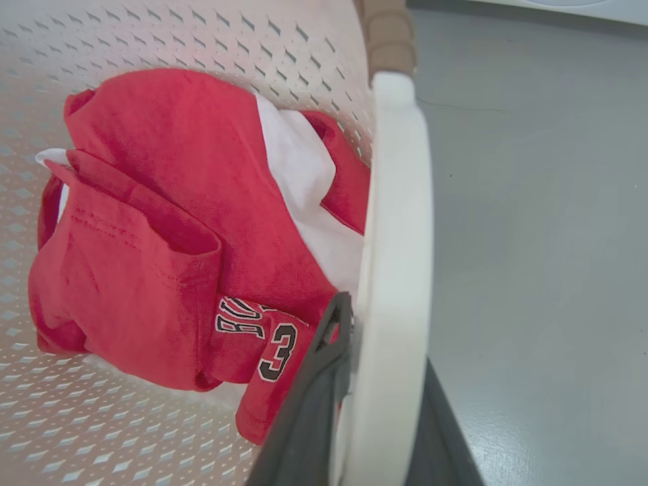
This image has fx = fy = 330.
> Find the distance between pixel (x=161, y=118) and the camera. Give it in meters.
0.171 m
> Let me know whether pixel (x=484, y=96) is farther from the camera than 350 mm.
nope
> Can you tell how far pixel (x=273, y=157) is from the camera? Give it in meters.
0.155 m
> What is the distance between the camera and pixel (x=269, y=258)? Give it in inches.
6.4 in
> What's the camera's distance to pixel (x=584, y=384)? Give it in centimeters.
19.0 cm
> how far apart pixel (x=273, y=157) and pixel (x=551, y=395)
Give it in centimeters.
21.9 cm
